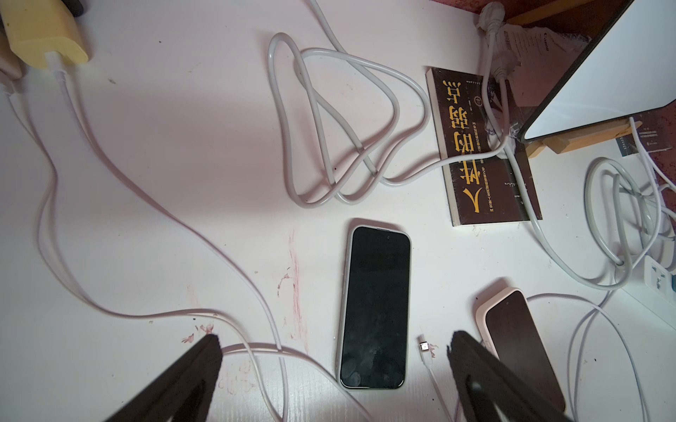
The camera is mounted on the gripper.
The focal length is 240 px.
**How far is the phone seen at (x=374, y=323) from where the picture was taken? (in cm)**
24.0 centimeters

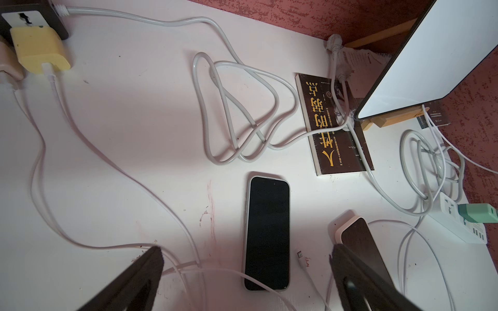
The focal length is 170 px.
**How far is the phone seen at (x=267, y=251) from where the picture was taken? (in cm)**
25.4 centimeters

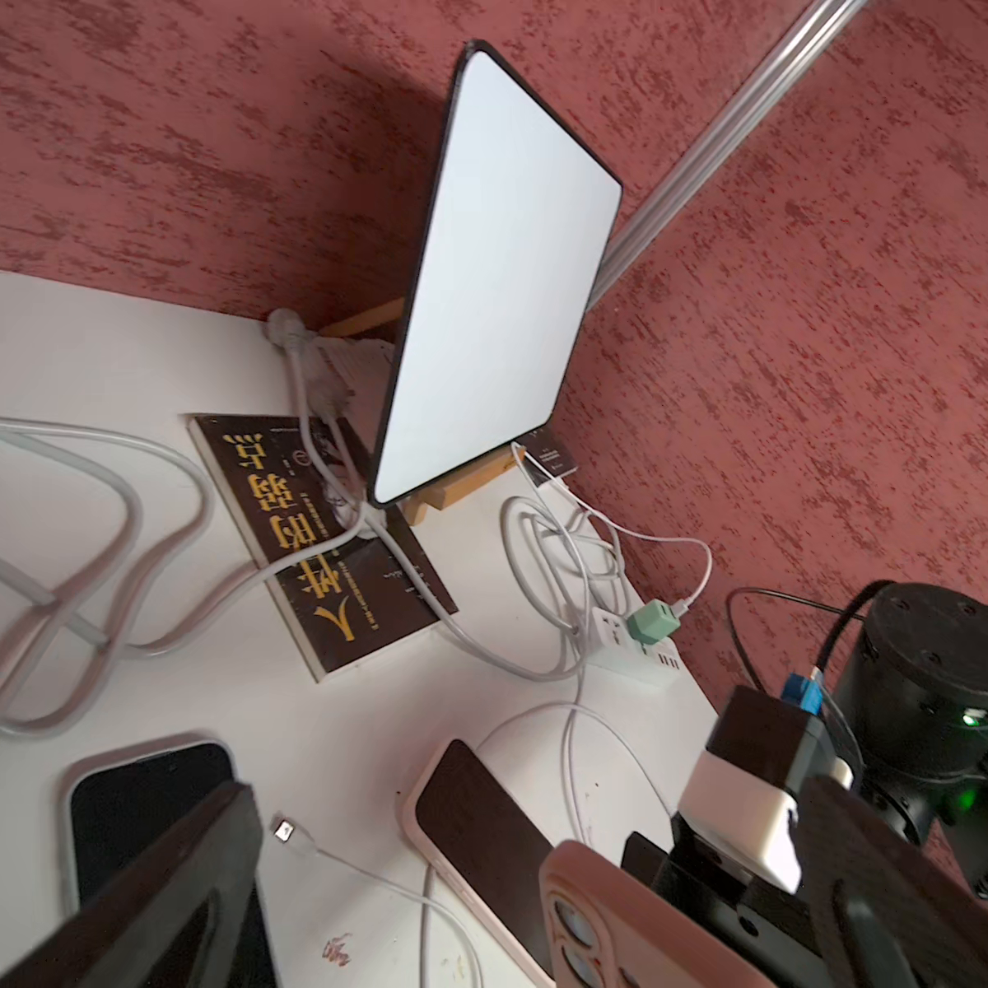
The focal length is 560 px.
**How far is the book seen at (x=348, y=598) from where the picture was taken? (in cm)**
41.2 centimeters

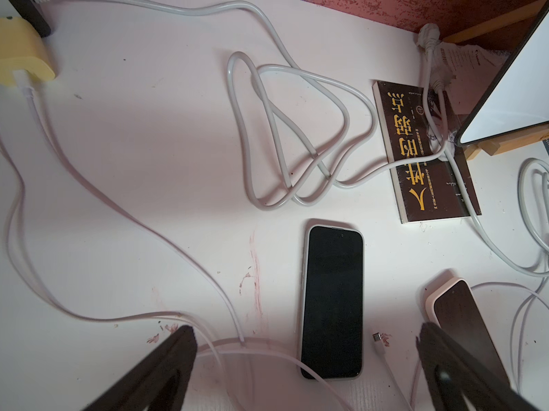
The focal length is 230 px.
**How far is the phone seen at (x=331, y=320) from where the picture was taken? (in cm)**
24.9 centimeters

